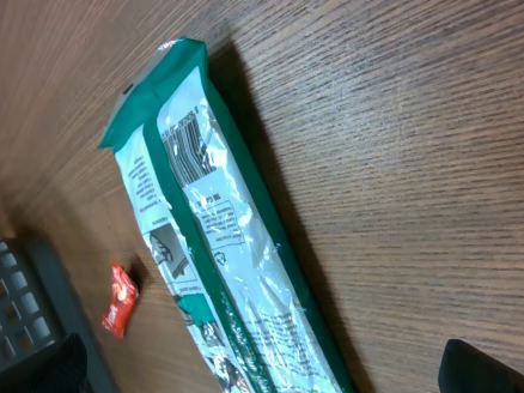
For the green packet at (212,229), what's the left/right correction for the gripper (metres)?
Left by 0.028 metres
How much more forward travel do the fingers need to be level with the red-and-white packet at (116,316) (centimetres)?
~23.7 centimetres
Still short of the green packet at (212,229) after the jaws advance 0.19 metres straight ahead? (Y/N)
N
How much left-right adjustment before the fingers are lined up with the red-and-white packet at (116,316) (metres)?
Left by 0.148 metres
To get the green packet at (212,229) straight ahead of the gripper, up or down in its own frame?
Down
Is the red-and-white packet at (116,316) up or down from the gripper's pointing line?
Down
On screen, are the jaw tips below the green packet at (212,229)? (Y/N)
Y
